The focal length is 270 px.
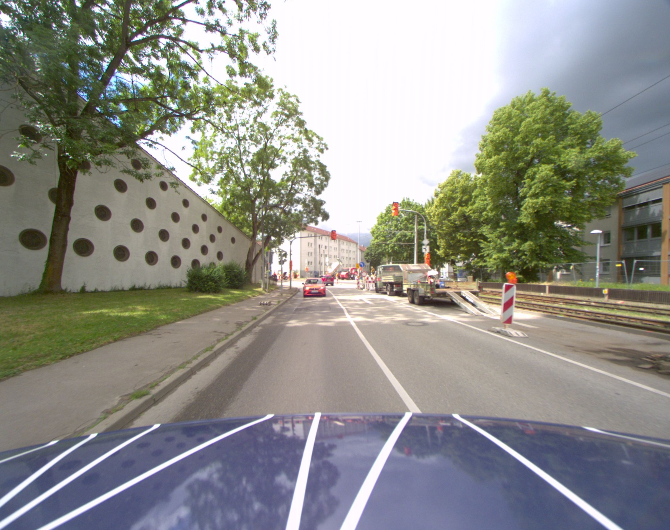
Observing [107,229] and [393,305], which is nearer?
[393,305]

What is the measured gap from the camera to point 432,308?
41.8 ft

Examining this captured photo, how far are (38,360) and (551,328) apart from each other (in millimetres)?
12069

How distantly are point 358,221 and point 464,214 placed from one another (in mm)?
26686

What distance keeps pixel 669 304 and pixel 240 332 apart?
1778cm

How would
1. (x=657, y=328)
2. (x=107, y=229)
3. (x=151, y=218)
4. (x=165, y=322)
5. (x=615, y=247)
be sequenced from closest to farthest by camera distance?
(x=165, y=322) → (x=657, y=328) → (x=107, y=229) → (x=151, y=218) → (x=615, y=247)

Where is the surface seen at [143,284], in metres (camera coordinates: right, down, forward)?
(-12.74, 1.29, 16.91)

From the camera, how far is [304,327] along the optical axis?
8.67 m

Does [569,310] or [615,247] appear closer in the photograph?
[569,310]

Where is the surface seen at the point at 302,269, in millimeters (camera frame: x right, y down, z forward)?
(-9397, 1328, 74605)

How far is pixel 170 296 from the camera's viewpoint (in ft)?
46.2

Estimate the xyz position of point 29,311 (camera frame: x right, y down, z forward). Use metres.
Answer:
(-10.41, 1.57, 8.35)

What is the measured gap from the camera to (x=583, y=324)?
8023mm

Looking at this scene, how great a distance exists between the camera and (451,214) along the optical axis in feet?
115

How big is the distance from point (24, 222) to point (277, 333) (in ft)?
44.3

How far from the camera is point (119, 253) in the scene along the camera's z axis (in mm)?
15600

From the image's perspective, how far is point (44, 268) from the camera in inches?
473

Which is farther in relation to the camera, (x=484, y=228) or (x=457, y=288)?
(x=484, y=228)

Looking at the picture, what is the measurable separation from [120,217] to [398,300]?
697 inches

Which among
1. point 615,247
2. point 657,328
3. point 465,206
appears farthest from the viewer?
point 465,206

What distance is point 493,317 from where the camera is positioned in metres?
9.99

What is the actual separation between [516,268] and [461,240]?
367 inches

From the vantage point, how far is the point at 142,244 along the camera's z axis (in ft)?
55.5
